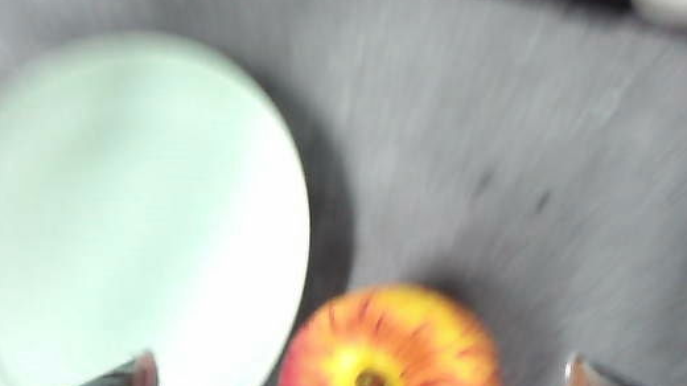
fingertip plane to the plate at pixel (123, 213)	0.154 m.
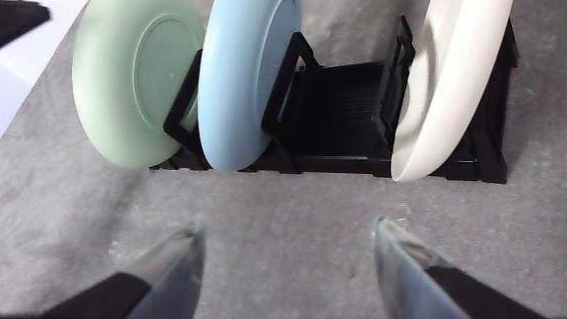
fingertip plane to the green plate at pixel (140, 34)	0.293 m.
